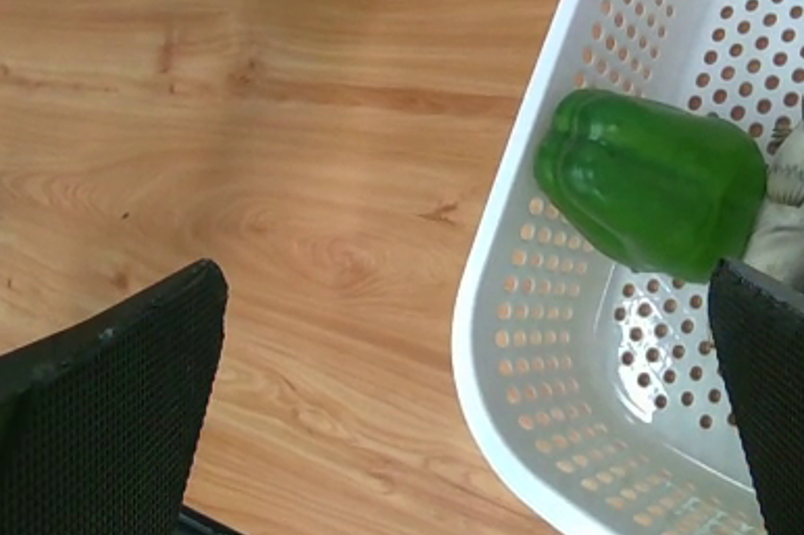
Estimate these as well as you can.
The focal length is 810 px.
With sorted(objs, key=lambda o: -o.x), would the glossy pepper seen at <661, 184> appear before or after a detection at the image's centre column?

before

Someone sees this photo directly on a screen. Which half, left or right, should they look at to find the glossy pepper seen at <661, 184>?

right

